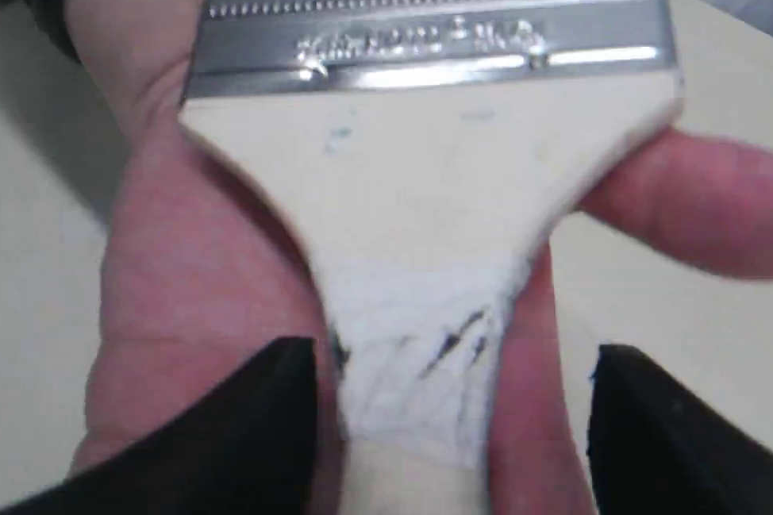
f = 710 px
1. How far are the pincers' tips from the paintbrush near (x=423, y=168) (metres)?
Around 0.04 m.
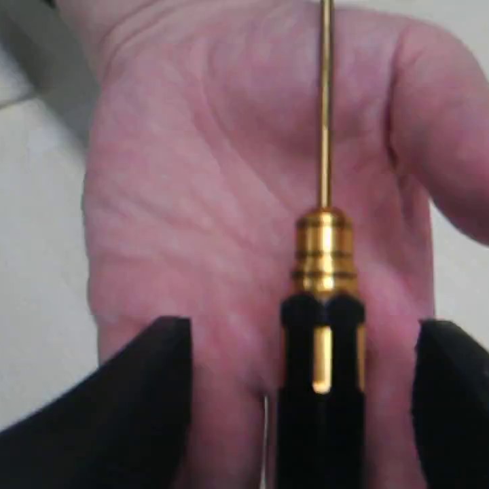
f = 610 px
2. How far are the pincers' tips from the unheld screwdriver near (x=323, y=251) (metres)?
Around 0.02 m.
